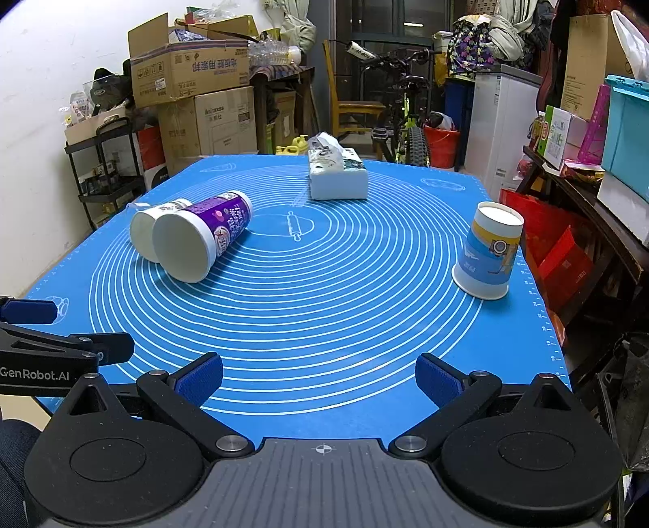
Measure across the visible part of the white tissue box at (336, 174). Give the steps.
Real size ~ 8.9 cm
Opposite edges: (309, 175), (367, 173)
Apparent size = sqrt((367 - 309)**2 + (175 - 173)**2) = 58 px
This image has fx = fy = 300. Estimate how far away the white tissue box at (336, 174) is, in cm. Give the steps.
Distance from the camera = focal length * real size / apparent size = 300 * 8.9 / 58 = 46.0 cm
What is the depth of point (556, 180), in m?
0.718
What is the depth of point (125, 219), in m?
0.447
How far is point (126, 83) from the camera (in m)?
0.846
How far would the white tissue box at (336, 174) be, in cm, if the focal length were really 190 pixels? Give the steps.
Distance from the camera = focal length * real size / apparent size = 190 * 8.9 / 58 = 29.2 cm
